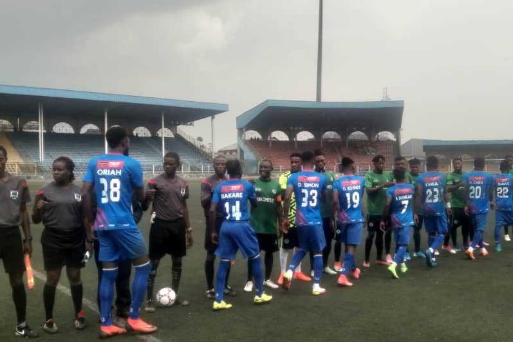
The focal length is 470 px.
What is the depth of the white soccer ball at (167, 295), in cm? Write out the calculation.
Opposite edges: (155, 296), (176, 296)
True span ≈ 26.5 cm
Span in pixels = 176 − 155 = 21 px
Distance from the camera = focal length × true span / span in pixels = 470 × 26.5 / 21 = 593.1 cm
